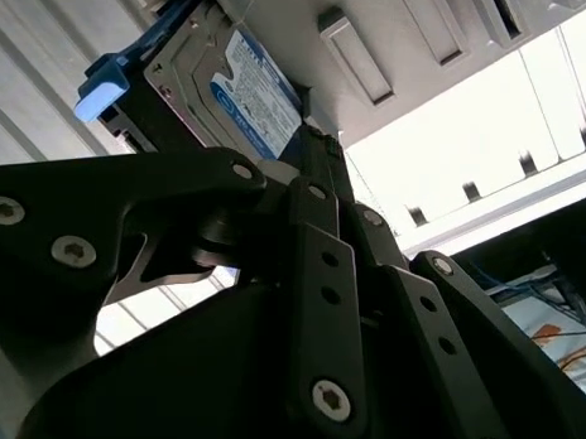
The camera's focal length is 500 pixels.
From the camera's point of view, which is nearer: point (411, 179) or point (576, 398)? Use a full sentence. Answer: From the camera's viewpoint, the closer of point (411, 179) and point (576, 398) is point (576, 398).
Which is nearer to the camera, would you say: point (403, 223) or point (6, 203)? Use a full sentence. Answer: Between point (403, 223) and point (6, 203), the one closer to the camera is point (6, 203).
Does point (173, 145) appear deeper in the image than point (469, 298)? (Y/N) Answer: Y
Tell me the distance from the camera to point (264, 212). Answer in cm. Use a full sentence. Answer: The depth at point (264, 212) is 11.1 cm.
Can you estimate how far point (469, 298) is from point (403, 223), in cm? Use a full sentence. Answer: The distance of point (403, 223) from point (469, 298) is about 25.5 cm.
